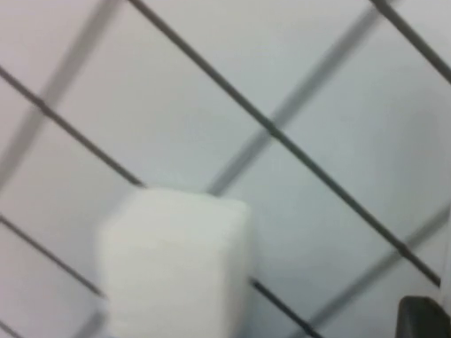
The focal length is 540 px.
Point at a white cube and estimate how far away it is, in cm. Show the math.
Pixel: (175, 261)
Opposite edges: (99, 259), (248, 284)
Apparent span = sqrt((248 - 99)^2 + (284 - 259)^2) = 151 px
Physical span ≈ 4.8 cm
Depth = focal length * physical span / apparent span = 540 * 4.8 / 151 = 17.2 cm
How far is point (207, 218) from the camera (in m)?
0.16
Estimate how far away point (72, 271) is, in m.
0.20
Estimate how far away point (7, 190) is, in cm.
19.6
